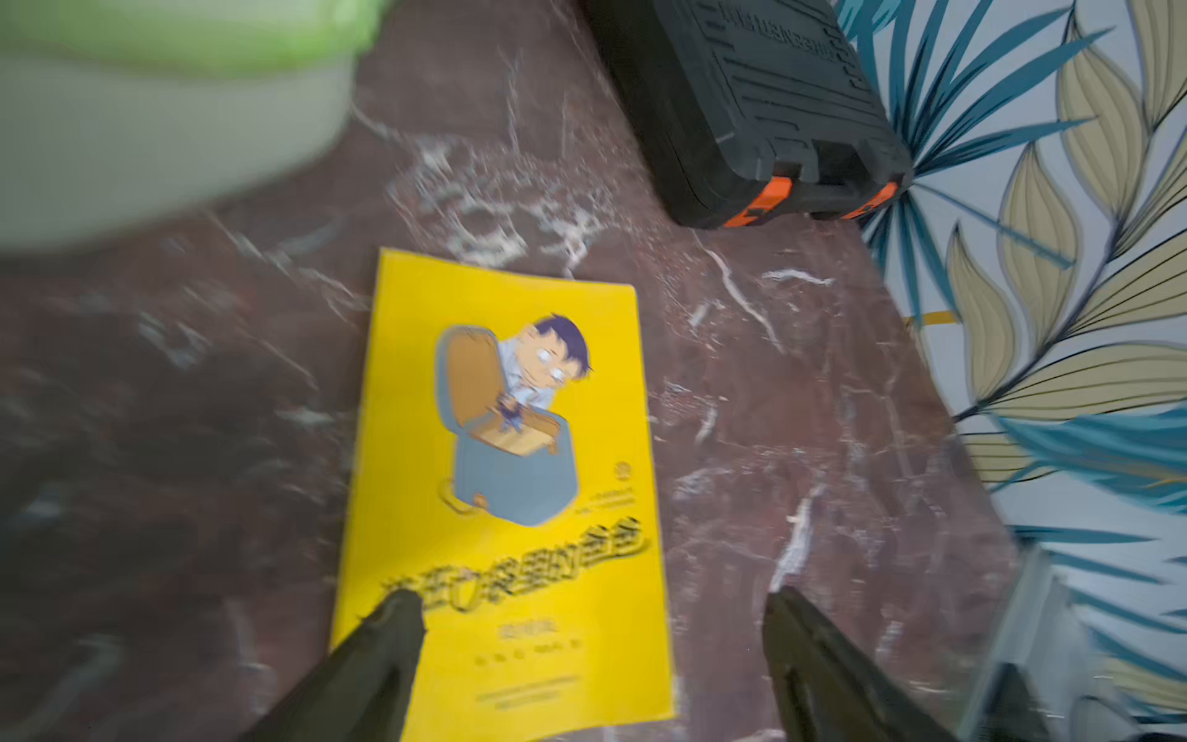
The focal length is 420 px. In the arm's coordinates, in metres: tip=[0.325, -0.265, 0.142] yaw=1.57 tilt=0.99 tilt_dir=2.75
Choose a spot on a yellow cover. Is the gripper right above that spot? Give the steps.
Yellow cover: at (504, 516)
Spot straight below the gripper: (461, 586)
Offset right in the picture ≈ 0.017 m
Offset up in the picture ≈ 0.029 m
Picture right, in the arm's axes = (cos(yaw), sin(yaw)) = (cos(1.57), sin(1.57)) = (0.001, 1.000)
Picture up, in the arm's axes = (-sin(yaw), cos(yaw)) = (-1.000, 0.001)
Move = offset right × picture right + offset up × picture up = 0.017 × (0.001, 1.000) + 0.029 × (-1.000, 0.001) = (-0.029, 0.017) m
Target = tip + move = (0.325, -0.265) + (-0.029, 0.017) = (0.296, -0.248) m
Length of the move = √((-0.029)² + 0.017²) = 0.034 m
Lined up (within 0.02 m)? 0.034 ≥ 0.02, so no
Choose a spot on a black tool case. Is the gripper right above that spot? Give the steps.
Black tool case: at (756, 112)
Spot straight below the gripper: (461, 586)
Offset right in the picture ≈ 0.172 m
Offset up in the picture ≈ 0.316 m
Picture right, in the arm's axes = (cos(yaw), sin(yaw)) = (cos(1.57), sin(1.57)) = (0.001, 1.000)
Picture up, in the arm's axes = (-sin(yaw), cos(yaw)) = (-1.000, 0.001)
Move = offset right × picture right + offset up × picture up = 0.172 × (0.001, 1.000) + 0.316 × (-1.000, 0.001) = (-0.316, 0.172) m
Target = tip + move = (0.325, -0.265) + (-0.316, 0.172) = (0.009, -0.093) m
Length of the move = √((-0.316)² + 0.172²) = 0.360 m
Lined up (within 0.02 m)? 0.360 ≥ 0.02, so no
